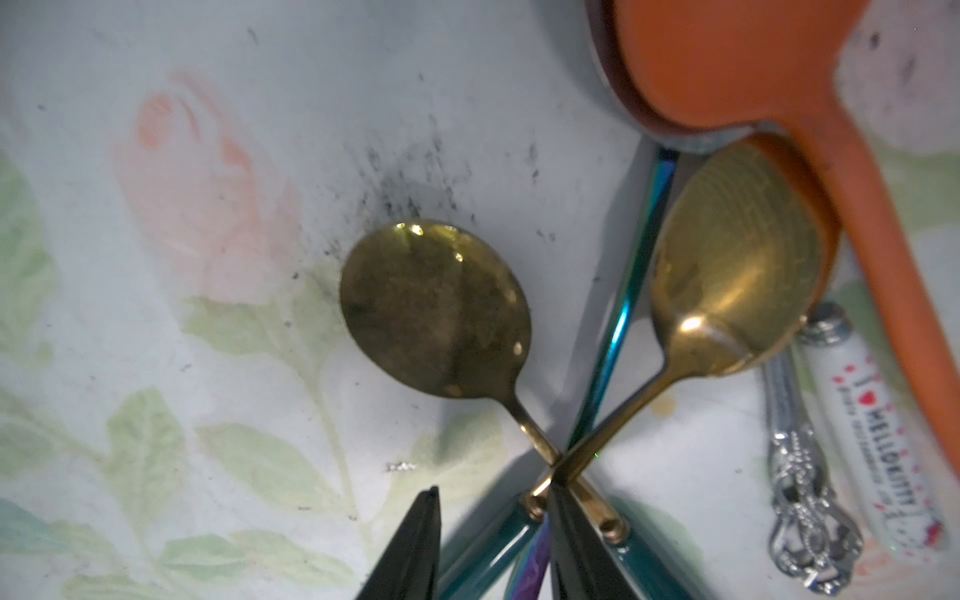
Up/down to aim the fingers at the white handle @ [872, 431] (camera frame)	up
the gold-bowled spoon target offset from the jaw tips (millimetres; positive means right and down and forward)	[-11, -51, +8]
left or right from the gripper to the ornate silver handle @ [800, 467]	right
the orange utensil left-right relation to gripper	right
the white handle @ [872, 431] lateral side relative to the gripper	right
